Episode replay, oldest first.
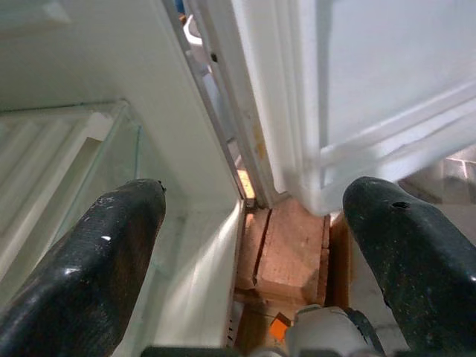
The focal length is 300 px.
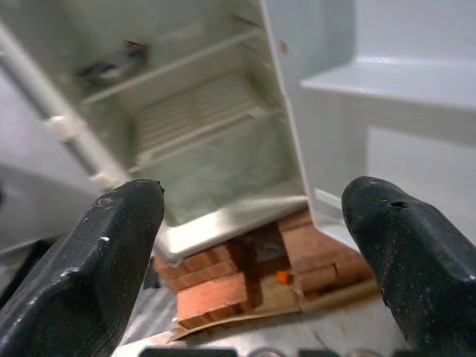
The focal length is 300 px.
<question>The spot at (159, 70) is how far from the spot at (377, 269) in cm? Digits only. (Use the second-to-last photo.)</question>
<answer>28.0</answer>
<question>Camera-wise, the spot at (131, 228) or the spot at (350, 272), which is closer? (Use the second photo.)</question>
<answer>spot at (131, 228)</answer>
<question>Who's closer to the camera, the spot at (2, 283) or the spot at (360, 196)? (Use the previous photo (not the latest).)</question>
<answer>spot at (360, 196)</answer>
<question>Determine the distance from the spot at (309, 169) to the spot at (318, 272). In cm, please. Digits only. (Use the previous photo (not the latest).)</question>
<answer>22.8</answer>
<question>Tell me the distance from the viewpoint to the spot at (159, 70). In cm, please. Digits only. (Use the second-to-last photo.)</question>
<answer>30.0</answer>
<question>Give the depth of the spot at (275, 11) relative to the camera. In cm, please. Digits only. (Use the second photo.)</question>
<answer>38.1</answer>
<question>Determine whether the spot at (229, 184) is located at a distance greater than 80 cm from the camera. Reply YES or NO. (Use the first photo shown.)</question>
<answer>NO</answer>
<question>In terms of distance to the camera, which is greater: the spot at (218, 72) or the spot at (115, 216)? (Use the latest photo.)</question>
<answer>spot at (218, 72)</answer>
